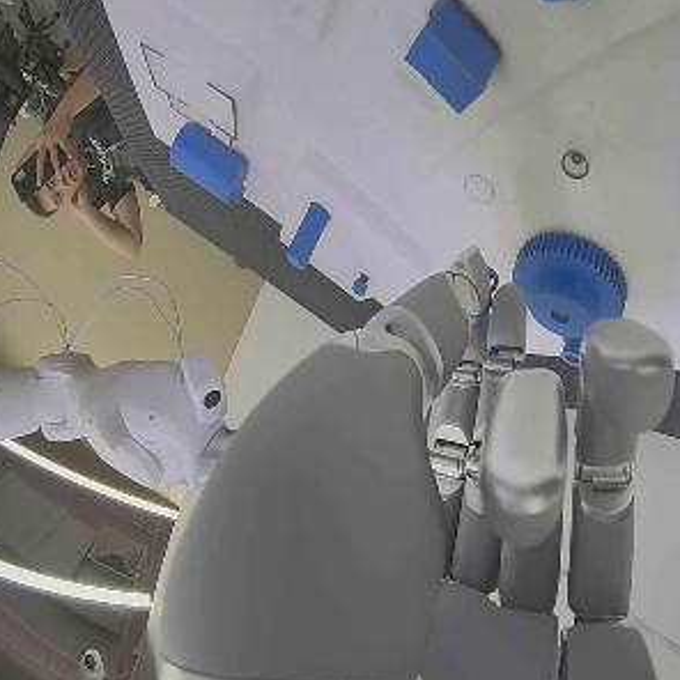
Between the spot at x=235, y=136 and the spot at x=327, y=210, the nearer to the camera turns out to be the spot at x=235, y=136.
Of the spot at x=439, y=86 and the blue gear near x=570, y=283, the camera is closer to the spot at x=439, y=86.
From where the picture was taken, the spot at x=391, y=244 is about 0.216 m away.
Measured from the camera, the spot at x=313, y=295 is 0.560 m away.
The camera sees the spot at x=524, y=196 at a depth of 0.115 m.
